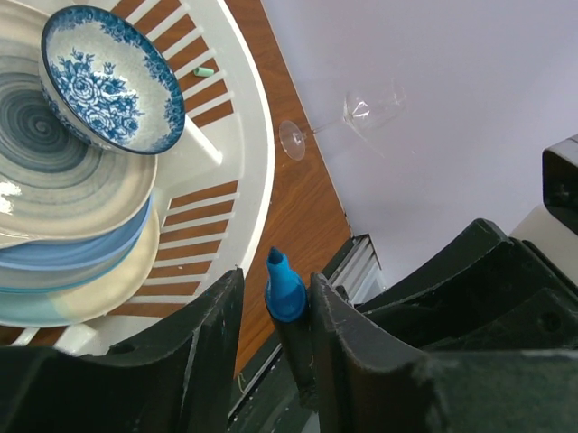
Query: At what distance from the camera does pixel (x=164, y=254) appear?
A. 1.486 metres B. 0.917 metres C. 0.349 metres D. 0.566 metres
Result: C.
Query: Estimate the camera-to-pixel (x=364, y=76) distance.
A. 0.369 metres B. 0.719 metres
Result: B.
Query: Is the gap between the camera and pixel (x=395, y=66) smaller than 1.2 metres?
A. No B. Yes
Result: B.
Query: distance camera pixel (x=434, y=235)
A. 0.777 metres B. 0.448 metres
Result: A.
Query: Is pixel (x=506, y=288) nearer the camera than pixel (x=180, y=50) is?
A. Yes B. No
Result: A.
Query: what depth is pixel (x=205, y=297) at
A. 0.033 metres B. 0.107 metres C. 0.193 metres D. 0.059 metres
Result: B.
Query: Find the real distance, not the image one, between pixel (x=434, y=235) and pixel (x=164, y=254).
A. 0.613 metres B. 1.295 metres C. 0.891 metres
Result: A.
